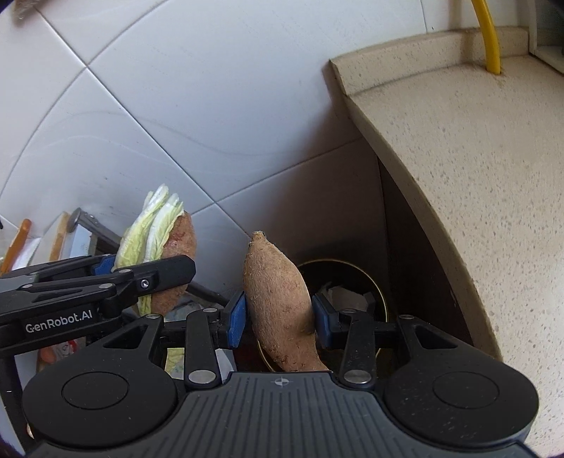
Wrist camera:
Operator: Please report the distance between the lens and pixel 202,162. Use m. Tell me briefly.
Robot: Looks like 0.296m.
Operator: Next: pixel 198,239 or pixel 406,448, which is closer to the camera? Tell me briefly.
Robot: Should be pixel 406,448.
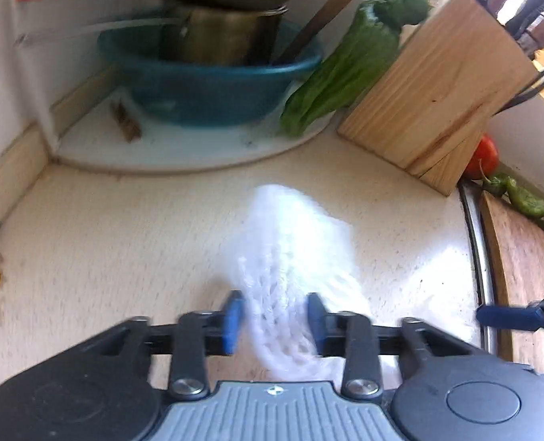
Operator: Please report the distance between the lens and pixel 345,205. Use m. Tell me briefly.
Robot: Looks like 0.261m.
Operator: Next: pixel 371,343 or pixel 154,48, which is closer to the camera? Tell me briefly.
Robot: Should be pixel 371,343.
